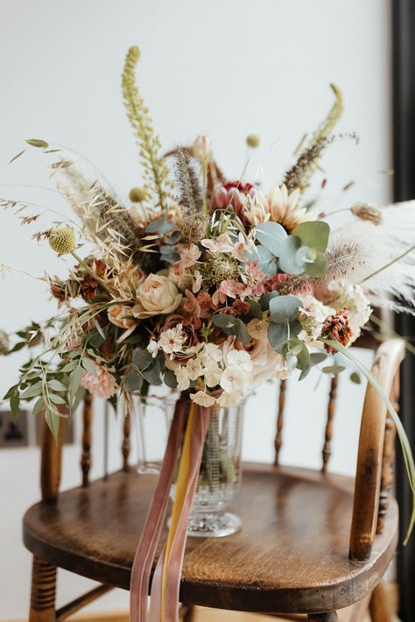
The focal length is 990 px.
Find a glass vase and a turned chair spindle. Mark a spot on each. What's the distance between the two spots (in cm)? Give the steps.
Glass vase: pixel (219, 476), depth ≈ 118.7 cm
Turned chair spindle: pixel (87, 439), depth ≈ 138.2 cm
Difference in the image plane ≈ 18.4 cm
Depth difference = 138.2 - 118.7 = 19.5 cm
Distance = √(difference in the image plane² + depth difference²) = √(18.4² + 19.5²) = 26.8 cm
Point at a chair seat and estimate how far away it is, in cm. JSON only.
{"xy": [231, 564], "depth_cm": 108.6}
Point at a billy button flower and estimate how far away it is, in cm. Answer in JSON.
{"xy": [69, 246], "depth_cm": 101.7}
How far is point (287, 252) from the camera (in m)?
1.050
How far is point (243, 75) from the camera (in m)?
1.603
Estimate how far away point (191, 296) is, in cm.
106.6
